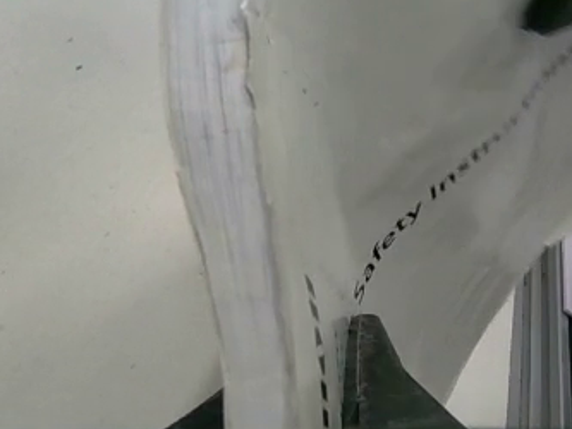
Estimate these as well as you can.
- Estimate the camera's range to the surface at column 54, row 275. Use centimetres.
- The surface at column 54, row 275 sits about 28.3cm away.
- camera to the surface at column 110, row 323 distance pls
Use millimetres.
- About 280mm.
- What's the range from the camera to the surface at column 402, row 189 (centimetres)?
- 14.0cm.
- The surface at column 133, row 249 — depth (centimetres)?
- Maybe 31.1cm.
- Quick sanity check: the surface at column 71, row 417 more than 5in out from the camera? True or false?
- true
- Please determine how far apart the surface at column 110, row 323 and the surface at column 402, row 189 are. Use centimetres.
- Close to 17.6cm.
